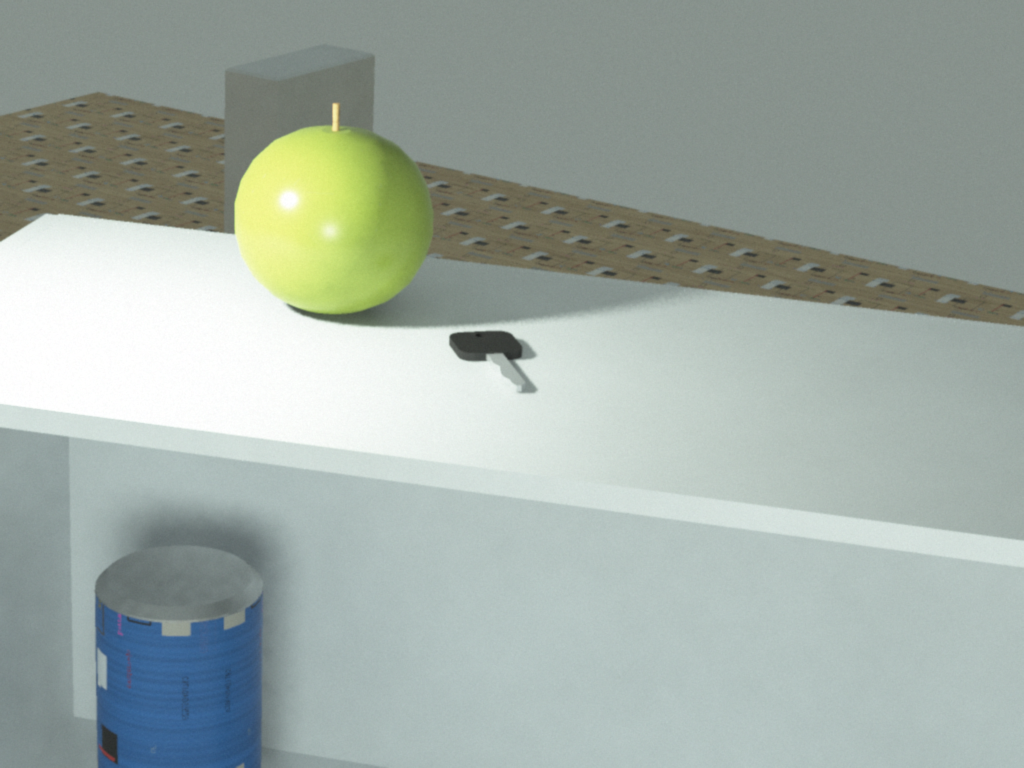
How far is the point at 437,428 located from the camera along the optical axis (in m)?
0.810

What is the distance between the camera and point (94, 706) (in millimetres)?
1097

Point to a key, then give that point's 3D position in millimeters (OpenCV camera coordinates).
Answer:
(490, 351), at (-8, -12, 876)

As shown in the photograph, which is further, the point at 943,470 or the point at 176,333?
the point at 176,333

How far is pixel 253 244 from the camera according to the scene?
89.3cm

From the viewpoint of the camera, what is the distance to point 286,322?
90.6cm

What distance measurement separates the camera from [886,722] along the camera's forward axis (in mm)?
1006

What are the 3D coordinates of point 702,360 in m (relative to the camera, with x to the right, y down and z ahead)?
(0.070, -0.009, 0.887)

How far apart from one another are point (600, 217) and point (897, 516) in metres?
5.376

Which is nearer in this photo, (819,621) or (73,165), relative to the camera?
(819,621)

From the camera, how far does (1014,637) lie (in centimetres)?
98.0

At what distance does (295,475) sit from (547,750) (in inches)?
6.35

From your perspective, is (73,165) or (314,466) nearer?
(314,466)

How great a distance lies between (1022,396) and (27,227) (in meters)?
0.412

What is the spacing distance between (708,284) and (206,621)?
4.737 m

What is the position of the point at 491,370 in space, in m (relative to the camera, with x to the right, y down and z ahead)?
(-0.007, -0.005, 0.866)

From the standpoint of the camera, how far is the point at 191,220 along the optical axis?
5923mm

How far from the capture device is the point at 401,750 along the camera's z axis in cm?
106.6
